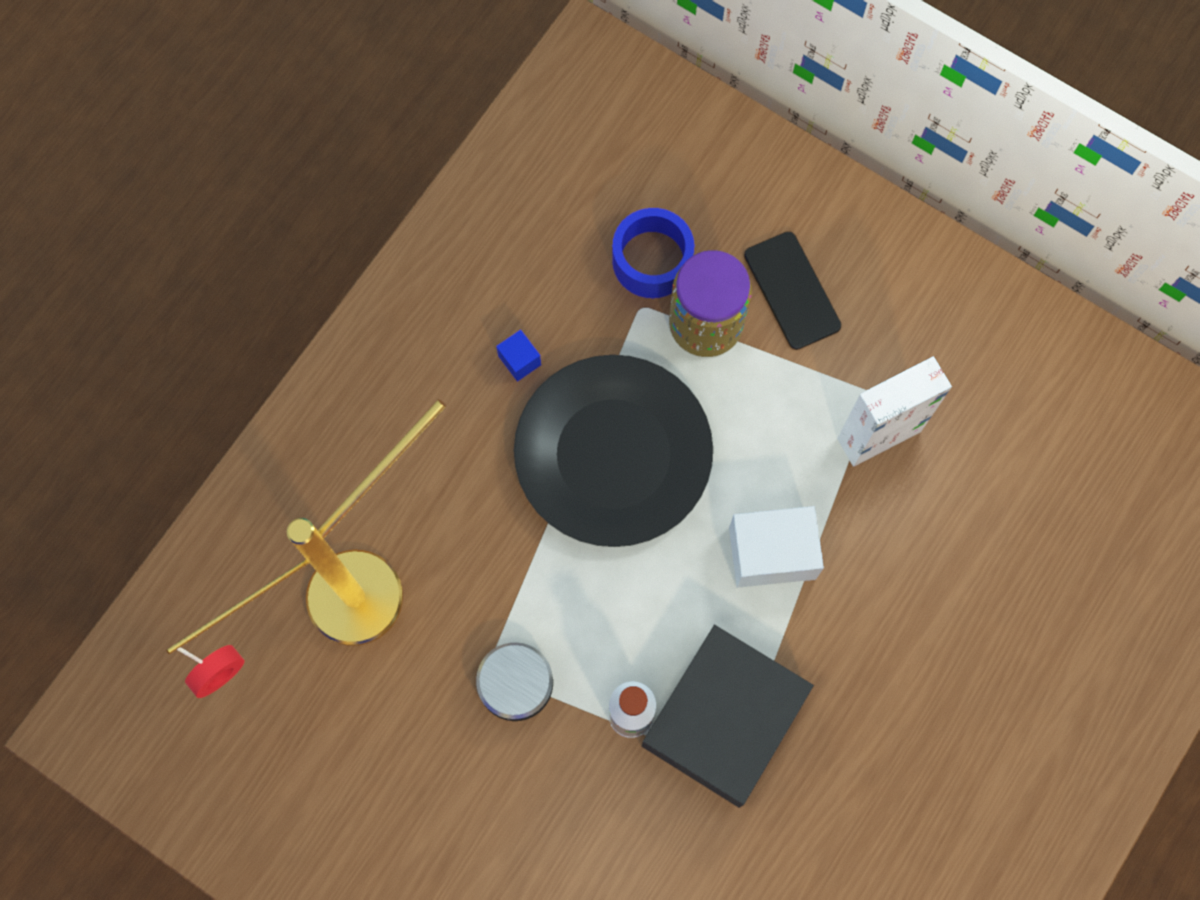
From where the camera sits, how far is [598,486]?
1.892 metres

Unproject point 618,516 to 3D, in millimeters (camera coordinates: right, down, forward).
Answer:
(21, 77, 1879)

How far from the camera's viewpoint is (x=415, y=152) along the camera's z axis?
2.714m

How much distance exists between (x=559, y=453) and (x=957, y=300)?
516 millimetres

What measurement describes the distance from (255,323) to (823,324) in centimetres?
107.9

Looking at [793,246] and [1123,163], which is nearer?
[1123,163]

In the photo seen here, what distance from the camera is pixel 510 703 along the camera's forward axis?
179.4 centimetres

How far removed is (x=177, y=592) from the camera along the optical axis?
73.38 inches

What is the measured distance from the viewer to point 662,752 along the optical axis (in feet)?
5.745

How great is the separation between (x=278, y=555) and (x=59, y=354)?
3.078ft

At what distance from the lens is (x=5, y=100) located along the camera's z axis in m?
2.740

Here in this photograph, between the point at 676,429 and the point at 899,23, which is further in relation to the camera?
the point at 676,429

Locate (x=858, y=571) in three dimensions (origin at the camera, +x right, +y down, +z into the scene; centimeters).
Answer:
(29.8, 14.0, 187.0)

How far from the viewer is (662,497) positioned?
1.884 metres

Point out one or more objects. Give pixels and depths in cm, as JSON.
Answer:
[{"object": "block", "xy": [519, 355], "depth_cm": 190.1}, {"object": "jar", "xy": [709, 303], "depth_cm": 181.7}]

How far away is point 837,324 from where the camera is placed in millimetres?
1942

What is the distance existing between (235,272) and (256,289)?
47 millimetres

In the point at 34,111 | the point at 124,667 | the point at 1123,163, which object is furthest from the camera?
the point at 34,111
